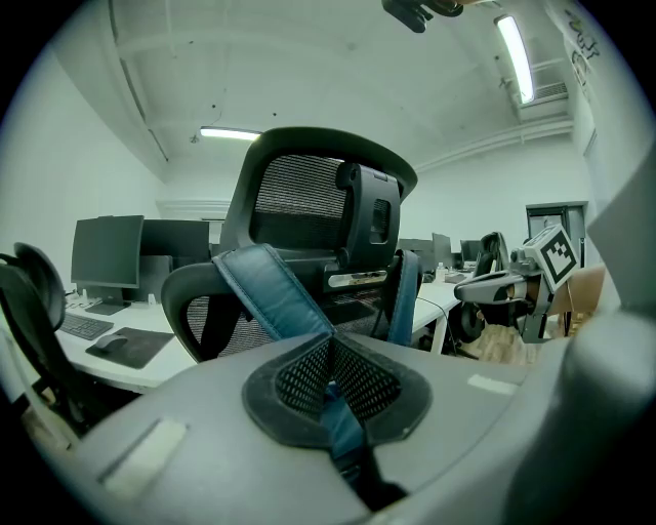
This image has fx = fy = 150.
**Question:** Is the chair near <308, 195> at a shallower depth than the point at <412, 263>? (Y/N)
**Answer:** Y

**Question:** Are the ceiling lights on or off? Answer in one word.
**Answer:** On

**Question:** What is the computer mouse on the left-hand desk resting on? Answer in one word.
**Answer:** Mousepad

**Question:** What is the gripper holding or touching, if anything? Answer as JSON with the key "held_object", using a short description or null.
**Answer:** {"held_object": "blue strap"}

